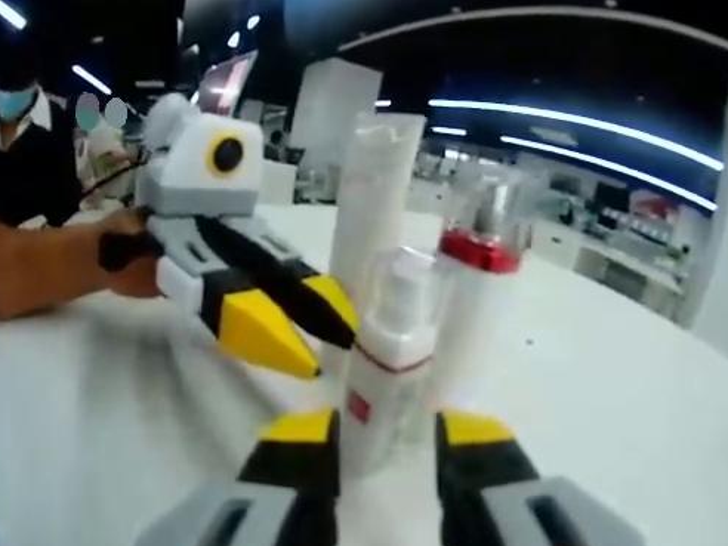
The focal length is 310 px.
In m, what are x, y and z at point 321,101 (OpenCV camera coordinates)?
(-0.715, -2.736, 4.400)

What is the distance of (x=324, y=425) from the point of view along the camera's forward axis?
96mm

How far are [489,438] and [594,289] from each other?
76.7 centimetres

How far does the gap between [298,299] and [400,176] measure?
91mm

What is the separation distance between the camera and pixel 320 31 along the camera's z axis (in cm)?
337.1

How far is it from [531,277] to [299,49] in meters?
5.312

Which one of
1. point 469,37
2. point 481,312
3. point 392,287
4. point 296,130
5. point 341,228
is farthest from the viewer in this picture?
point 296,130

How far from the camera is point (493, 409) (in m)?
0.217

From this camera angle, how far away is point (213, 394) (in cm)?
18.5

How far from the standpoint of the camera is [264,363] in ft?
0.408

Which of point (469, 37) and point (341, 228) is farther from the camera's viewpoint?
point (469, 37)

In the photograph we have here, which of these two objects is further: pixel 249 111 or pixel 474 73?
pixel 249 111

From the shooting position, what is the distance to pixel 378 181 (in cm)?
18.2

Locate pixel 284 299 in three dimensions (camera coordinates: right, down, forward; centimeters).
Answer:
(-4.5, 1.5, 17.4)

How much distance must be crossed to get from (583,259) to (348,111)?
4.285 m

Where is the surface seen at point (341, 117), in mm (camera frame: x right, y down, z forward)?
(-413, -2559, 4670)

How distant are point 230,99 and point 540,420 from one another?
3.109ft

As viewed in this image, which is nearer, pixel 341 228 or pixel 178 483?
pixel 178 483

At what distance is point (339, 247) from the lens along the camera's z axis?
210 mm

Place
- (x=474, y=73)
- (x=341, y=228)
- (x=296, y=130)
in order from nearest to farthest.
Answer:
(x=341, y=228) → (x=474, y=73) → (x=296, y=130)

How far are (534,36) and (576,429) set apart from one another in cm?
362.4

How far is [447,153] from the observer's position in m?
5.479

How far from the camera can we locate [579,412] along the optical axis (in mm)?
214
